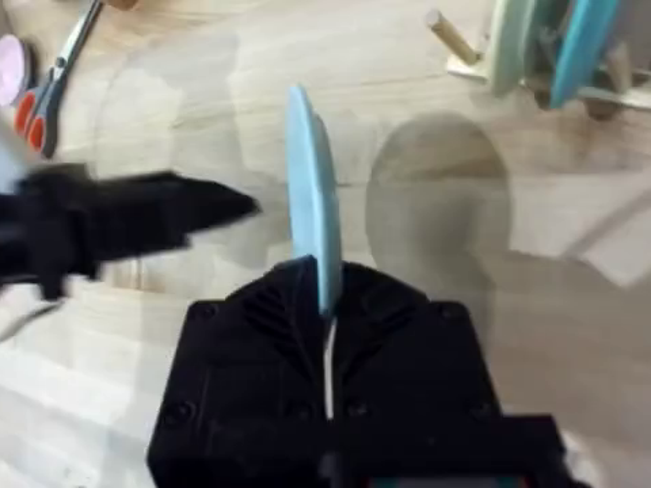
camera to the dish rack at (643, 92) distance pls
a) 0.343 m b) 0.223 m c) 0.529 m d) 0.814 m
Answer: b
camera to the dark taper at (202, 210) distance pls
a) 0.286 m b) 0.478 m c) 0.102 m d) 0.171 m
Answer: a
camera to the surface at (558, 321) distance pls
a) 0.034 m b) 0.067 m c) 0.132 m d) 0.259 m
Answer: d
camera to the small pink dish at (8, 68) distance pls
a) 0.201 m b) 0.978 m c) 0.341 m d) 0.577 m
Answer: d
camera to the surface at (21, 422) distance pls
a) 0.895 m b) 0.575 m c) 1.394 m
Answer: b
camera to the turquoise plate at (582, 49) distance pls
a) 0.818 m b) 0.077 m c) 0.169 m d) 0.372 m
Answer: c
